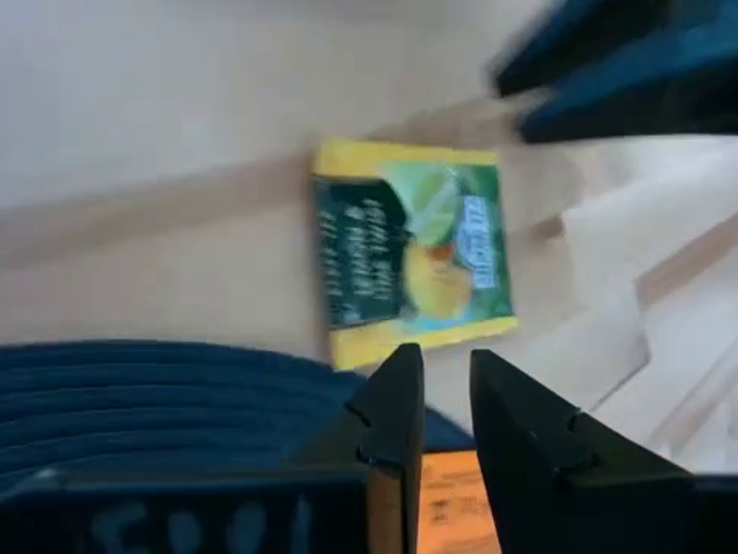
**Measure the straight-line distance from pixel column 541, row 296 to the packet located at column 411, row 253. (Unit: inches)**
2.8

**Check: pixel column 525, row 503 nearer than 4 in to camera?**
Yes

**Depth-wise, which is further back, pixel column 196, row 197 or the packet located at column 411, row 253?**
packet located at column 411, row 253

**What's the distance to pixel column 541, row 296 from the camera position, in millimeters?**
196

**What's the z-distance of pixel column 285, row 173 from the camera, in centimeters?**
14.1

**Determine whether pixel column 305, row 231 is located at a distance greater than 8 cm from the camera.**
Yes

